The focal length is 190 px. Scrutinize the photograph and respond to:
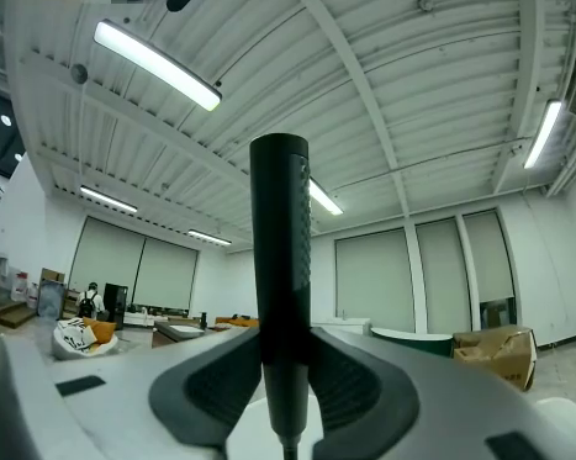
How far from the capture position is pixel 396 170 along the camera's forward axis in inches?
86.95

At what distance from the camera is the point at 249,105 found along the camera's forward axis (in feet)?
5.633

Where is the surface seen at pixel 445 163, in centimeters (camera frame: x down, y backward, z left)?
(-99.1, -219.4, -232.7)

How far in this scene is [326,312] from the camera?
3843mm

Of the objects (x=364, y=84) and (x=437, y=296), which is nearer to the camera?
(x=364, y=84)

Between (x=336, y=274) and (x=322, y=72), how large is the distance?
145.84 inches

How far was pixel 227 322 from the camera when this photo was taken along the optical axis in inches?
177.55

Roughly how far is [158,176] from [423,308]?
5160 mm

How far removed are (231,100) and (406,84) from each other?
1.731 metres

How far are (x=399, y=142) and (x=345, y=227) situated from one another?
2239mm

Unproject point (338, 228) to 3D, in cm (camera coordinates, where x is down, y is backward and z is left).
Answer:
(-2.9, -408.4, -113.2)

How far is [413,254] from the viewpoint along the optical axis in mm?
3155

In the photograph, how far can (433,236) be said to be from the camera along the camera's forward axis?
3.043 metres

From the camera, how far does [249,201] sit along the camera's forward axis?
353.4 centimetres

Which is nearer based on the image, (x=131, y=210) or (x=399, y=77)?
(x=399, y=77)

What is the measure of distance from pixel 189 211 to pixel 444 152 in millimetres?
4741

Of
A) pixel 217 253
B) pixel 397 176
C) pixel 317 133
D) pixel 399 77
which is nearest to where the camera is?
pixel 399 77

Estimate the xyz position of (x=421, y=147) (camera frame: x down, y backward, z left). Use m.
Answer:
(-1.083, -2.025, -1.736)

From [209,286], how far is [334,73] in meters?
5.923

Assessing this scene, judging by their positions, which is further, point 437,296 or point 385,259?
point 385,259

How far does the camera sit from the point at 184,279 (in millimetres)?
5095

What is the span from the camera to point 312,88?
1522 millimetres

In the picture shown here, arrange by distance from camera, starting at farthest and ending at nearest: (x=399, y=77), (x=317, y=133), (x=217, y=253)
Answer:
(x=217, y=253), (x=317, y=133), (x=399, y=77)
